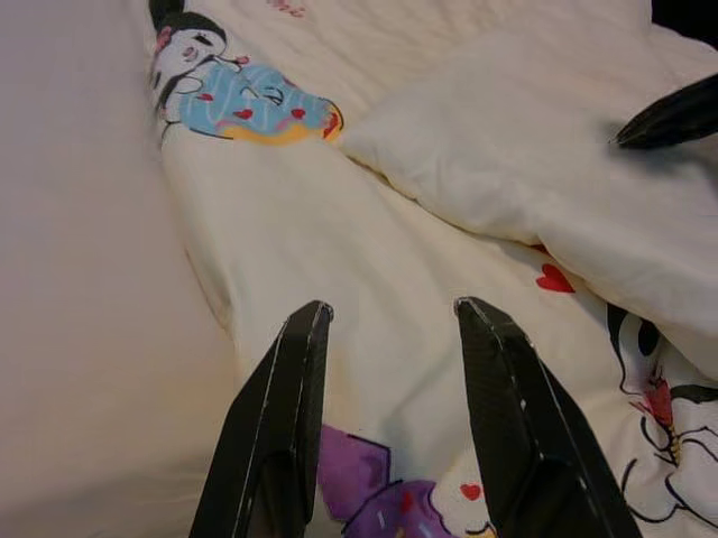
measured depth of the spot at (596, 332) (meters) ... 0.271
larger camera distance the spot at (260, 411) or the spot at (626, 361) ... spot at (626, 361)
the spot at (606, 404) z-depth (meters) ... 0.253
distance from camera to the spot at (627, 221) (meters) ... 0.263
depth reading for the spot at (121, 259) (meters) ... 0.281
